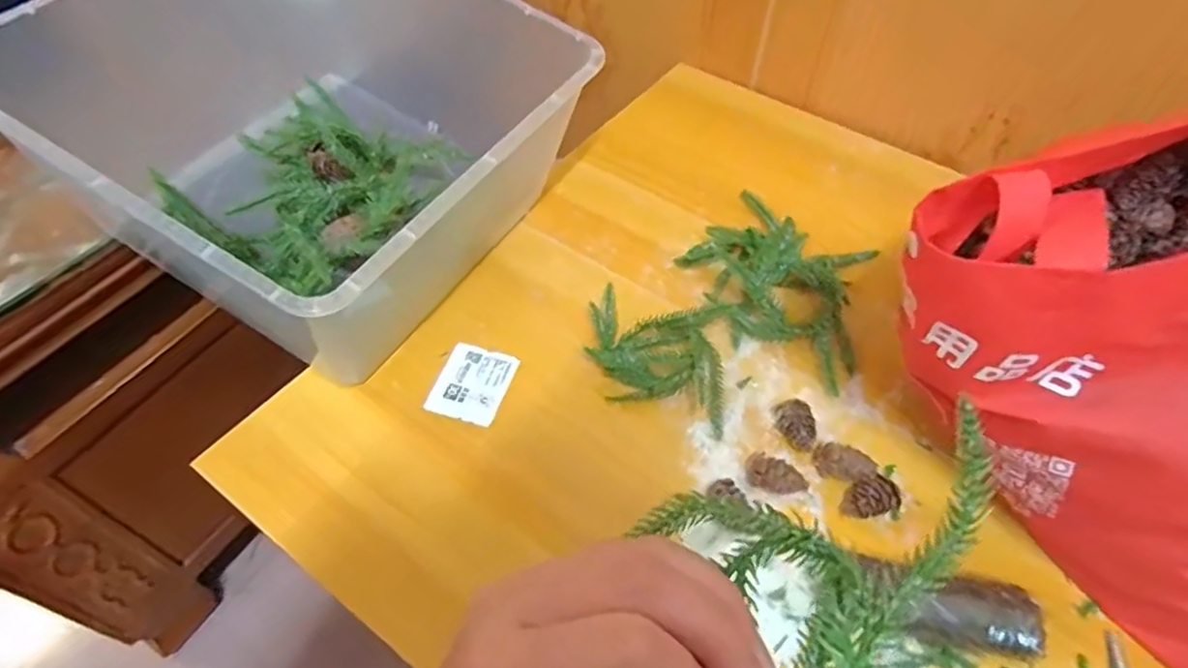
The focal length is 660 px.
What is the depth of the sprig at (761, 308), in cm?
50.2
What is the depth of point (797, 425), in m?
0.421
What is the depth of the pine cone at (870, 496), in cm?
39.9
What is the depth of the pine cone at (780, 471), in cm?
40.9
